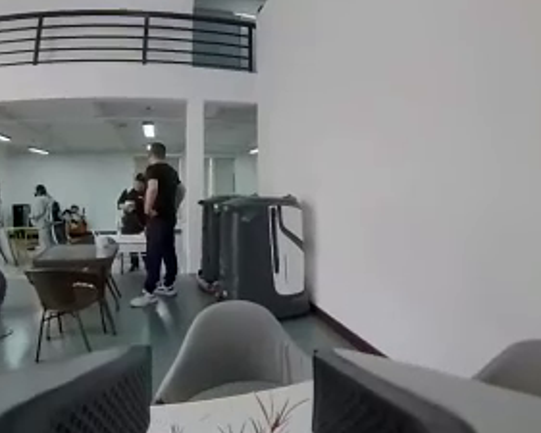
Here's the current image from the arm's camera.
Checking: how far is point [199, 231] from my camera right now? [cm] 374.7
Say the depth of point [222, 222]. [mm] 2549
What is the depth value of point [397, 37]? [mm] 1587
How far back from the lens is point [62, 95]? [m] 3.060
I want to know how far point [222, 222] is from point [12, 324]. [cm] 213.4
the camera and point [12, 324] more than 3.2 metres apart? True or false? false
